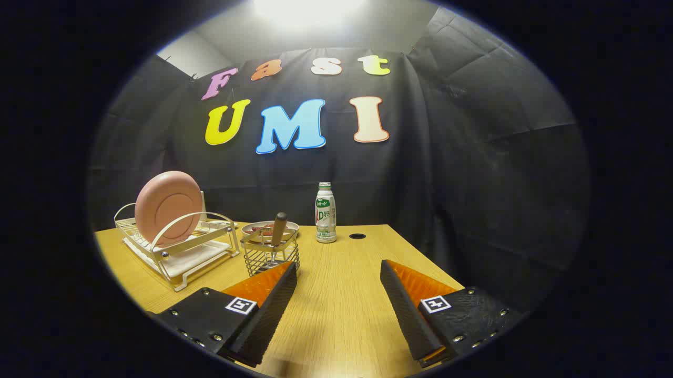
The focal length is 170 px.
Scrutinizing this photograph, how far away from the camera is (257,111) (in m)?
0.72

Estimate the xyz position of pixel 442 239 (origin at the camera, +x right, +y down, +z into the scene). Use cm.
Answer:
(39.9, 19.9, 57.8)

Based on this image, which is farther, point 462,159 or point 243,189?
point 243,189

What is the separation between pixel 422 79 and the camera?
641 millimetres

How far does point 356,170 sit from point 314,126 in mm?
306

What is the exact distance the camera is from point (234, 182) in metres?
0.71

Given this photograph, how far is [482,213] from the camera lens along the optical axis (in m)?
0.42

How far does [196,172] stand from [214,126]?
316mm

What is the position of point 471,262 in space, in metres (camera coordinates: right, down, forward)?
(0.454, 0.267, 0.433)

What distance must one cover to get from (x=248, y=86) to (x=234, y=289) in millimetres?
1158

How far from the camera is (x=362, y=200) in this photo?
0.72 metres

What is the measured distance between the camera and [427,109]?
666 mm

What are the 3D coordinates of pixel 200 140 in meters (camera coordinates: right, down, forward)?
(-0.825, -0.372, 0.700)

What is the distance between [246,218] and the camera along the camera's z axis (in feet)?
2.34

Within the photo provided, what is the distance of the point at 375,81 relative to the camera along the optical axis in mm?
729

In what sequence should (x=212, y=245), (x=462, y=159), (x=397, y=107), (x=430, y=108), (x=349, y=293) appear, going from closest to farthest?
(x=349, y=293) → (x=212, y=245) → (x=462, y=159) → (x=430, y=108) → (x=397, y=107)

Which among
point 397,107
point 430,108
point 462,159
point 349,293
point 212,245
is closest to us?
point 349,293

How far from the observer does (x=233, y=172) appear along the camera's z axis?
0.71 m

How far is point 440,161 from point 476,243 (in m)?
0.40

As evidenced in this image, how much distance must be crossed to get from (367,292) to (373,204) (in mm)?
525

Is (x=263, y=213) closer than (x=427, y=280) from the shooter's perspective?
No

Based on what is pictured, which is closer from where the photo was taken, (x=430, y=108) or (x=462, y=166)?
(x=462, y=166)

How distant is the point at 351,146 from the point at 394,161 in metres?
0.20
